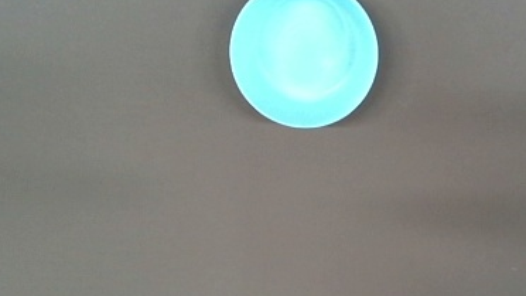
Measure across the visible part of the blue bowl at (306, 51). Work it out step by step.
Real size ≈ 12.2 cm
Edge pixels: (228, 53), (379, 53)
Size in the image = 379 - 228 = 151 px
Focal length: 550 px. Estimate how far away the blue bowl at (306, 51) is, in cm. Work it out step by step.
Depth = focal length × real size / size in the image = 550 × 12.2 / 151 = 44.4 cm
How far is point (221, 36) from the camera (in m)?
0.47
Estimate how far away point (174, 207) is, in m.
0.53
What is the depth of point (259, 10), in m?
0.45
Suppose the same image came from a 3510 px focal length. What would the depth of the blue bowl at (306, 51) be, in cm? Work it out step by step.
Depth = focal length × real size / size in the image = 3510 × 12.2 / 151 = 283.6 cm
